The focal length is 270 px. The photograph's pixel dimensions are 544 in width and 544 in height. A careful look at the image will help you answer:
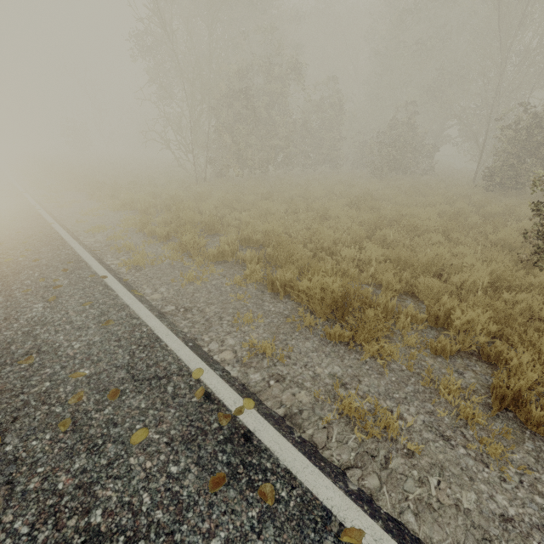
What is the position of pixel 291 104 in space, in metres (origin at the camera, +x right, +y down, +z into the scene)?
(1.54, -13.49, 21.86)

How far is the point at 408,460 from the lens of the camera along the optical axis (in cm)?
231

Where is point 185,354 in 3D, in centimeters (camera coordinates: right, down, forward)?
(-102, 97, 321)

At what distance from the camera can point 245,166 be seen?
1667cm

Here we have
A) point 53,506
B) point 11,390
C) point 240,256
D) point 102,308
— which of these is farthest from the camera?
point 240,256

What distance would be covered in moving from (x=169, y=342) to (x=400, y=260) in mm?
4516

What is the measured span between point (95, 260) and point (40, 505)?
4.77 meters

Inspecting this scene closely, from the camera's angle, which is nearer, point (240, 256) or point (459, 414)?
point (459, 414)

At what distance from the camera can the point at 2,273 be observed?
193 inches

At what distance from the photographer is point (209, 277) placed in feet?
17.6

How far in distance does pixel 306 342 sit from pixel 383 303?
1.31 m

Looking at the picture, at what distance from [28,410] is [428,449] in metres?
3.58

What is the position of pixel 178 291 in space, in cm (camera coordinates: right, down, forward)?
(-165, 35, 483)

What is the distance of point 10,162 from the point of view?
2805 cm

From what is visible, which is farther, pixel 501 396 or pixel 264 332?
pixel 264 332

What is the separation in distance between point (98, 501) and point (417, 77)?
32545 mm

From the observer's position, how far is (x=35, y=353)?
309 cm

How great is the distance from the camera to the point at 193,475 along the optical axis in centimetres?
201

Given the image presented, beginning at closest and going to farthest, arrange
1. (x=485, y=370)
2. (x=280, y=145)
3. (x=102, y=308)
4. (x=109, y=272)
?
1. (x=485, y=370)
2. (x=102, y=308)
3. (x=109, y=272)
4. (x=280, y=145)

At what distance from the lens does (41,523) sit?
5.64 feet

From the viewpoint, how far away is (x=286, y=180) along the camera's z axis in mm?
15562

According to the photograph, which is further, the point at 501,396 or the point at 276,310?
the point at 276,310

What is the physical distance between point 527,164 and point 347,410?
610 inches
